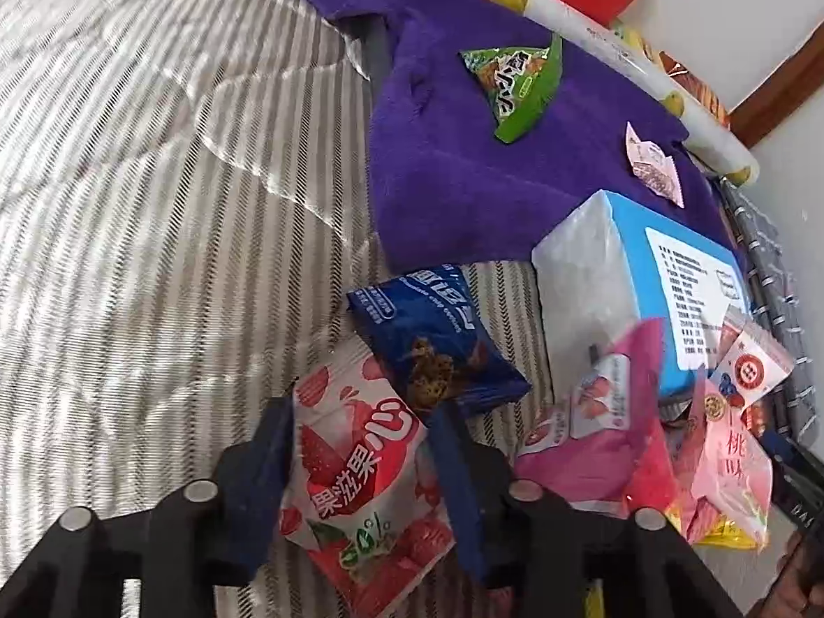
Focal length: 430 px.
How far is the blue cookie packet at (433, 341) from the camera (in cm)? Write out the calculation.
True size ≈ 5.7 cm
Opposite edges: (395, 278), (478, 413)
Apparent size = √((478 - 395)² + (413 - 278)²) = 158 px
Depth = focal length · true size / apparent size = 430 · 5.7 / 158 = 15.5 cm
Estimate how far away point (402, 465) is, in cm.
10.8
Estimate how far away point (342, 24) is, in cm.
23.7
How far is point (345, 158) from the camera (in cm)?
18.8
